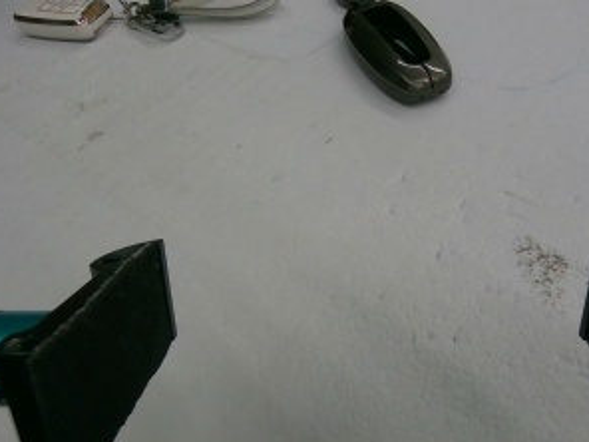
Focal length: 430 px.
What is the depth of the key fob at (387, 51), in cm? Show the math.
Real size ~ 3.7 cm
Edges: (365, 70), (420, 24)
Size in the image = sqrt((420 - 365)**2 + (70 - 24)**2) = 72 px
Depth = focal length * real size / size in the image = 430 * 3.7 / 72 = 22.1 cm
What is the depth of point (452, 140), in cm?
19.8
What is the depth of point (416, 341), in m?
0.143
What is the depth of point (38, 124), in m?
0.240
